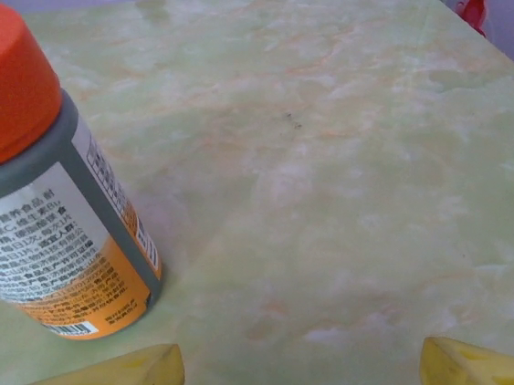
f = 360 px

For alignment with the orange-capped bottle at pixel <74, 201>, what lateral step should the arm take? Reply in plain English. Roughly 63 mm to the left.
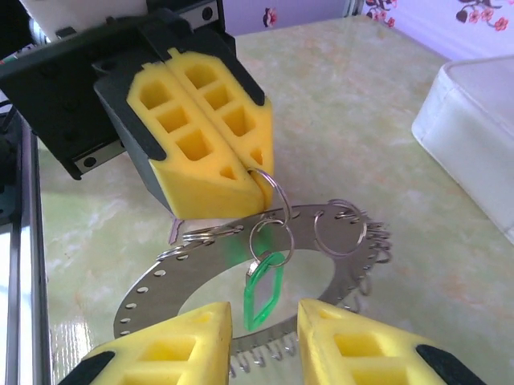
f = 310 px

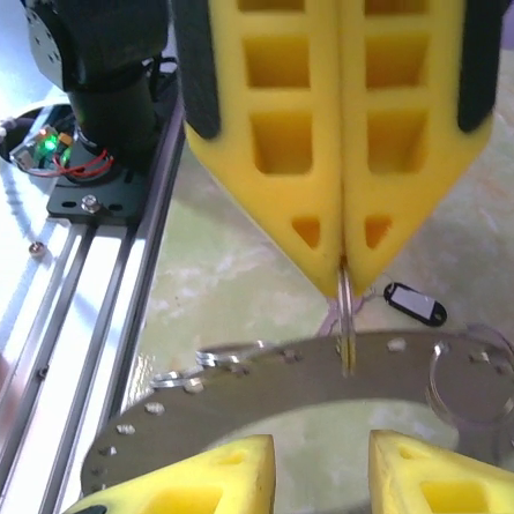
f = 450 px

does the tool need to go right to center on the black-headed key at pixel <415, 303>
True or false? true
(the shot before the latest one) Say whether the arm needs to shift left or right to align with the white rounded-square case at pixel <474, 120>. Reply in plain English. Hmm, right.
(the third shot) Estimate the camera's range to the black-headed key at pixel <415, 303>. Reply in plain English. I'd say 325 mm.
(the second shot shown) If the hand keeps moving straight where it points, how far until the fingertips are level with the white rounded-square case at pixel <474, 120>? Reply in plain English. 278 mm or so.
